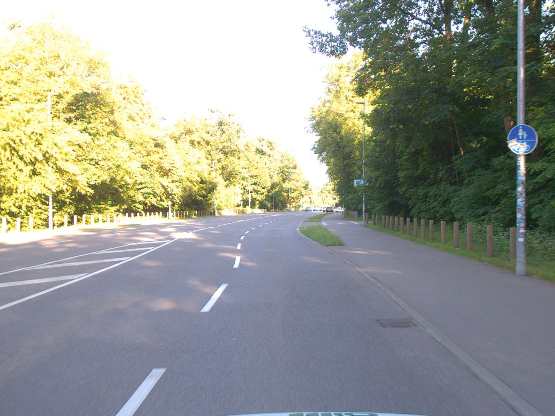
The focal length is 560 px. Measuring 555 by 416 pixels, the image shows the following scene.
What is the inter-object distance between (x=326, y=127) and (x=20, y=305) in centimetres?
5319

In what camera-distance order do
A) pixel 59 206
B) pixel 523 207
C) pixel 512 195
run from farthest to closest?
1. pixel 59 206
2. pixel 512 195
3. pixel 523 207

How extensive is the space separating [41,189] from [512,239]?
27.9 metres

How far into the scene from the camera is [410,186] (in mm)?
30480

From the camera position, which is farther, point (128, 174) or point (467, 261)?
point (128, 174)

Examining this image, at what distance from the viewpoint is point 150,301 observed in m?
9.14

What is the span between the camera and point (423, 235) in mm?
23173

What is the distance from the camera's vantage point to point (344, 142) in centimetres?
5902

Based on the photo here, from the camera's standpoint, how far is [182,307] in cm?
857

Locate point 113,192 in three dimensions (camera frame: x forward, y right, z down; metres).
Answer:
(55.17, -15.87, -1.39)

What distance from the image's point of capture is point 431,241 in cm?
2096

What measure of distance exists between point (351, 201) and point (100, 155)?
97.0ft

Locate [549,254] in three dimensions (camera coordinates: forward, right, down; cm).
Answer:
(1397, 692, 114)

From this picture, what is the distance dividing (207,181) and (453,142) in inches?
2085

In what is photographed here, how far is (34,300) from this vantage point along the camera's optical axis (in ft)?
30.2

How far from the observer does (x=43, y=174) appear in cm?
3654

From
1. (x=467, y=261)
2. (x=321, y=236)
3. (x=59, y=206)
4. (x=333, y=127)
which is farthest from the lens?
(x=333, y=127)

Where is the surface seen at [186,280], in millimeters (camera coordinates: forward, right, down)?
(11432, -1843, 1401)

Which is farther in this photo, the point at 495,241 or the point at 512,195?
the point at 512,195

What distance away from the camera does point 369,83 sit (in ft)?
100

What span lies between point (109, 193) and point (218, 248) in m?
34.5

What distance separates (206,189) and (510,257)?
67011 mm

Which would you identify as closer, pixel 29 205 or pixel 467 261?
pixel 467 261
